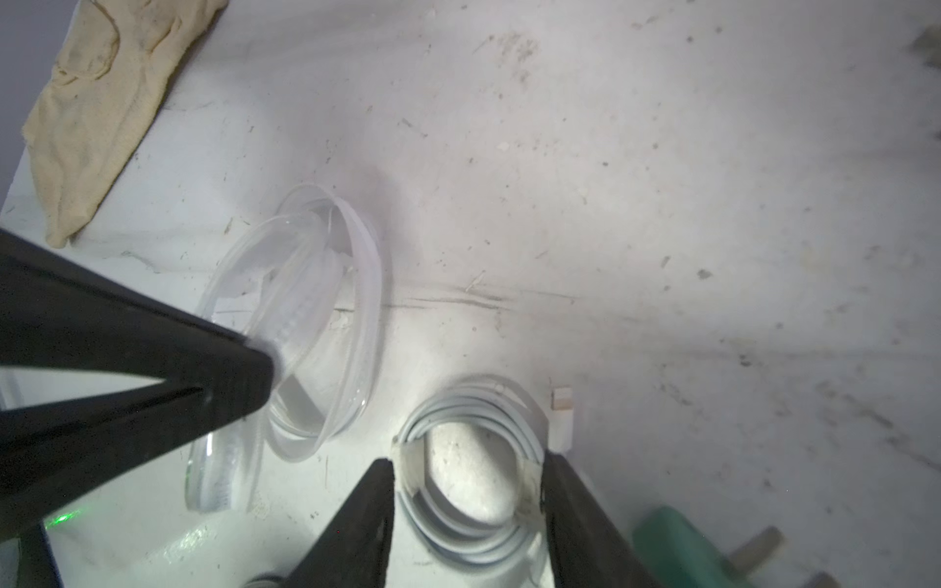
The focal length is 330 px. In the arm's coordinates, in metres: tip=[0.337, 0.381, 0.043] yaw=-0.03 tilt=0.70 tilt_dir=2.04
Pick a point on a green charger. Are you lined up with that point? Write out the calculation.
Green charger: at (676, 552)
Going straight down, the gripper lands at: (491, 449)
Offset right in the picture ≈ 0.055 m
Offset up in the picture ≈ -0.017 m
Picture right, in the arm's axes = (cos(yaw), sin(yaw)) = (cos(-0.03), sin(-0.03)) = (1.000, -0.030)
Picture up, in the arm's axes = (-sin(yaw), cos(yaw)) = (0.030, 1.000)
Move = offset right · picture right + offset up · picture up = 0.055 · (1.000, -0.030) + (-0.017) · (0.030, 1.000) = (0.054, -0.019) m
New position = tip + move = (0.337, 0.381) + (0.054, -0.019) = (0.391, 0.362) m
Distance to move = √(0.054² + (-0.019)²) = 0.057 m
Lined up (within 0.02 m)? 0.057 ≥ 0.02, so no
